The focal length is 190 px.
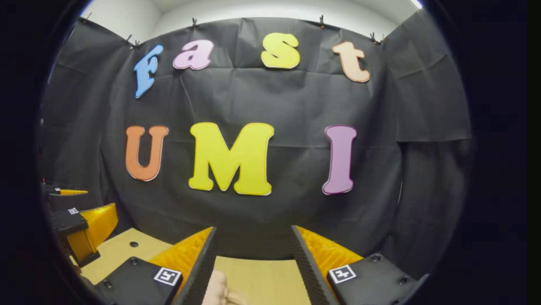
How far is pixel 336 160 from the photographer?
0.774m

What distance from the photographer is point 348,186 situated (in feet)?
2.525

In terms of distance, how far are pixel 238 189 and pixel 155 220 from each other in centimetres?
54.6

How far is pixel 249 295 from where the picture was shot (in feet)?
1.590

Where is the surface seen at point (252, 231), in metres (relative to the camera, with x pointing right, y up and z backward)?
(-0.072, -0.399, -0.775)

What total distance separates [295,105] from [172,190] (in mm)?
733

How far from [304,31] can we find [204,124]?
791 mm

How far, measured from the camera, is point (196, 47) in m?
0.840

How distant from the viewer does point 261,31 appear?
826 mm

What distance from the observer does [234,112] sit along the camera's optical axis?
31.29 inches

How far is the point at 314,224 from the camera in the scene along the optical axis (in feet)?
2.537

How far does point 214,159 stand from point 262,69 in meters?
0.526

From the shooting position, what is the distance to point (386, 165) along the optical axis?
0.798 m

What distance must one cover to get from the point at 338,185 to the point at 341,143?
0.209m

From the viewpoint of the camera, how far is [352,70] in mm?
821

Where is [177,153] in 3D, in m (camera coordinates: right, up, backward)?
(-0.443, -0.002, -0.816)

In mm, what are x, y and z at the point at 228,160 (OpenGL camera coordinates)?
(-176, -35, -787)

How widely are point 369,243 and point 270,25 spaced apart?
1.423 m
